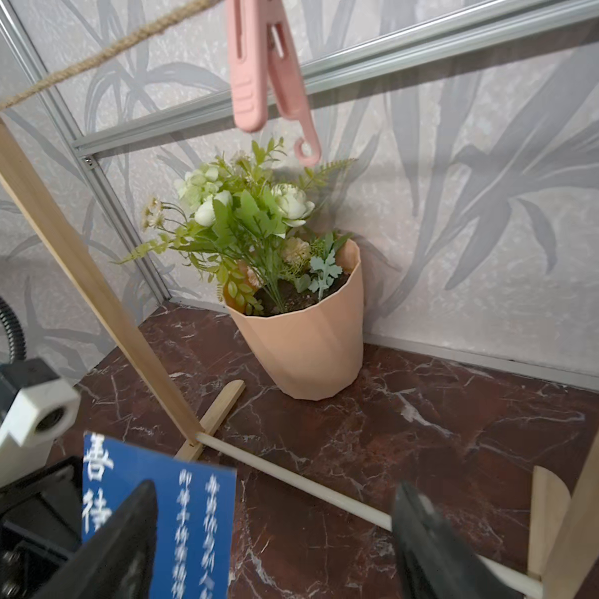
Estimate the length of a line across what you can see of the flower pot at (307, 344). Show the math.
Real span ~ 15.9 cm
Edge pixels: (255, 355), (362, 308)
Span in pixels = sqrt((362 - 255)**2 + (355 - 308)**2) = 117 px
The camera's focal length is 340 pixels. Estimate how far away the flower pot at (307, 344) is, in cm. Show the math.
Depth = focal length * real span / span in pixels = 340 * 15.9 / 117 = 46.2 cm
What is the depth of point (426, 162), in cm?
40.8
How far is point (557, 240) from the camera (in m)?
0.381
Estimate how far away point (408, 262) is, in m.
0.499
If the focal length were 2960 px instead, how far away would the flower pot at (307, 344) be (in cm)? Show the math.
Depth = focal length * real span / span in pixels = 2960 * 15.9 / 117 = 402.3 cm
